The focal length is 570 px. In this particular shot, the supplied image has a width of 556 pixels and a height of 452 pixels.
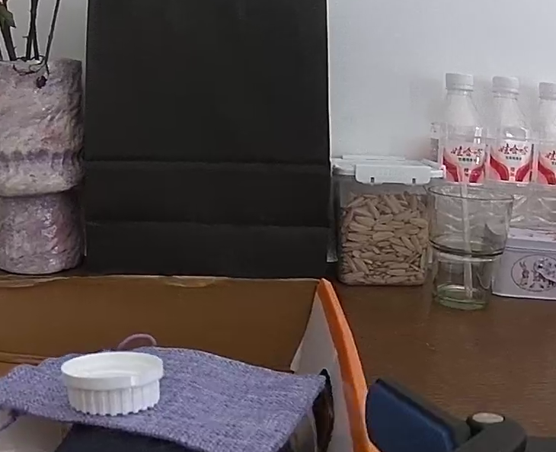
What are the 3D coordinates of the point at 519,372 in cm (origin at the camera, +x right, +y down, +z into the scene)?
(18.8, 10.7, 39.5)

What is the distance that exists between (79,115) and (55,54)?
0.104 meters

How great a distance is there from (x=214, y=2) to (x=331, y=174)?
0.699 ft

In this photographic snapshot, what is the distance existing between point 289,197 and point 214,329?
0.222 meters

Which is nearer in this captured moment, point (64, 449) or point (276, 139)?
point (64, 449)

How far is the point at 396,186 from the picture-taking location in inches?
22.44

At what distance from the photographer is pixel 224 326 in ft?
1.238

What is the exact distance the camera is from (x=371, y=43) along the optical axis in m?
0.647

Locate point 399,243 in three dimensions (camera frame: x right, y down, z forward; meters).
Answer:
(0.127, 0.018, 0.584)

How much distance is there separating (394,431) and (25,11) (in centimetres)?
61.0

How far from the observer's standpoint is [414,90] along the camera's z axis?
0.658 metres

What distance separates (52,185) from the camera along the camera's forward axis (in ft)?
1.904

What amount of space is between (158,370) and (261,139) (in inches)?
14.78

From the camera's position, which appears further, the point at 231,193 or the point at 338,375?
the point at 231,193

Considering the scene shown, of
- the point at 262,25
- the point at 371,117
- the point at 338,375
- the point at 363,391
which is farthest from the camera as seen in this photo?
the point at 371,117

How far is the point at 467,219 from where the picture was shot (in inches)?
21.53

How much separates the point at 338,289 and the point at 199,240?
15.2 centimetres

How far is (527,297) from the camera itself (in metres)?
0.558

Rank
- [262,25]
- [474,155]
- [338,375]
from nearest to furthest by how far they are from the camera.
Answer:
1. [338,375]
2. [262,25]
3. [474,155]

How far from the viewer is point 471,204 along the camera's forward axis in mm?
548

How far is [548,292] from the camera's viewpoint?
0.553m

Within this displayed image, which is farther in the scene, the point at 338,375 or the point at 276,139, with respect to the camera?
the point at 276,139

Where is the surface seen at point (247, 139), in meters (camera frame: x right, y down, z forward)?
(-0.029, -0.086, 0.563)
